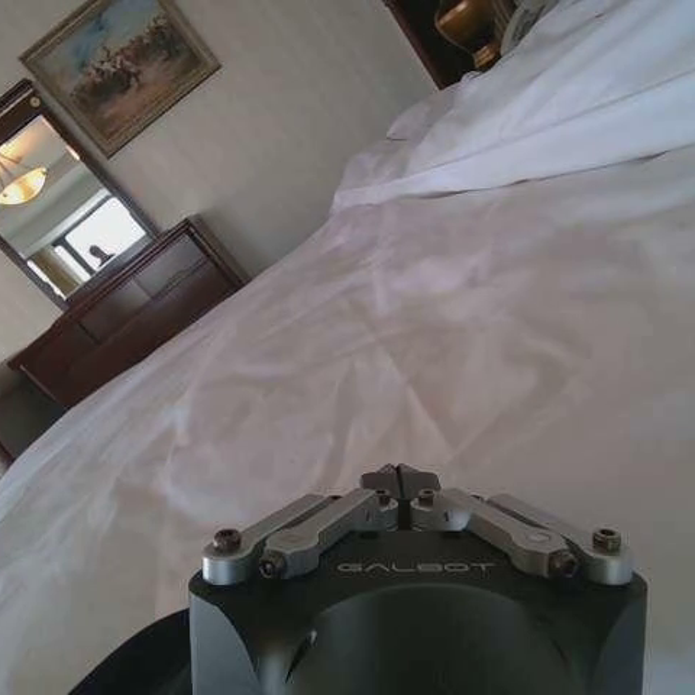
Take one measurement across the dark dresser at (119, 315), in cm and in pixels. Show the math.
Physical span ≈ 116.3 cm
Endpoints: (32, 379), (218, 245)
Apparent span = √((218 − 32)² + (379 − 245)²) = 229 px
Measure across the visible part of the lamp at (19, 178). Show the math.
Physical span ≈ 21.7 cm
Endpoints: (19, 161), (19, 203)
Apparent span = 203 − 161 = 42 px
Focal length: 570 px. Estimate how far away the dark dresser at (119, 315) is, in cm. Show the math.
Depth = focal length × physical span ÷ apparent span = 570 × 116.3 ÷ 229 = 289.5 cm
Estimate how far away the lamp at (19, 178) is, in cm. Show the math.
Depth = focal length × physical span ÷ apparent span = 570 × 21.7 ÷ 42 = 294.5 cm
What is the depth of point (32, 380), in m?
2.87
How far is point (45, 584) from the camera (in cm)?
52.8
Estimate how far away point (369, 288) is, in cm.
64.8
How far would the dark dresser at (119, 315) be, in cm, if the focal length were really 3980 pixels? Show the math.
Depth = focal length × physical span ÷ apparent span = 3980 × 116.3 ÷ 229 = 2021.3 cm
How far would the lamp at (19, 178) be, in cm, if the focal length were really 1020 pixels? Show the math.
Depth = focal length × physical span ÷ apparent span = 1020 × 21.7 ÷ 42 = 527.0 cm
